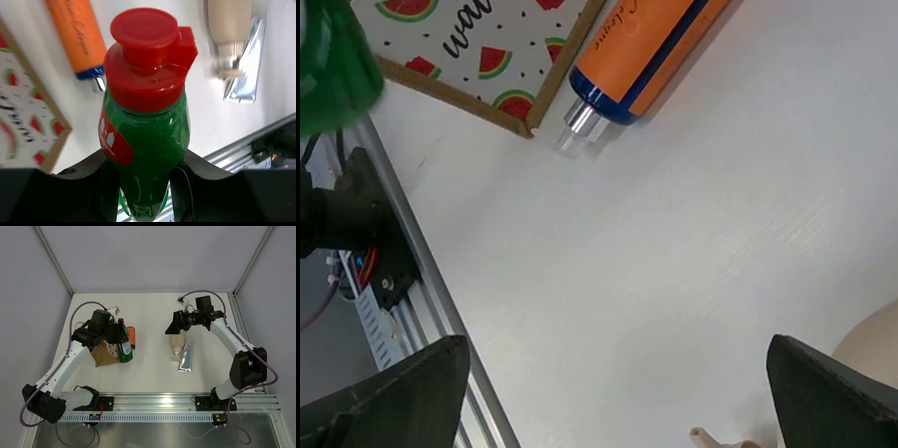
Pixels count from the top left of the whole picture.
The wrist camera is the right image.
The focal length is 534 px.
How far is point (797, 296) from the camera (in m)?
0.310
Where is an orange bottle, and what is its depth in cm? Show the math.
Pixel: (658, 22)
Edge pixels: (609, 12), (679, 64)
Size in pixels = √((679 - 609)² + (64 - 12)²) = 87 px
Real size ≈ 5.5 cm
Depth = focal length × real size / size in pixels = 534 × 5.5 / 87 = 33.8 cm
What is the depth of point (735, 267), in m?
0.334
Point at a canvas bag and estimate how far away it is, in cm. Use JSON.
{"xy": [475, 15], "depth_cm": 38.6}
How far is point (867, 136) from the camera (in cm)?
29.2
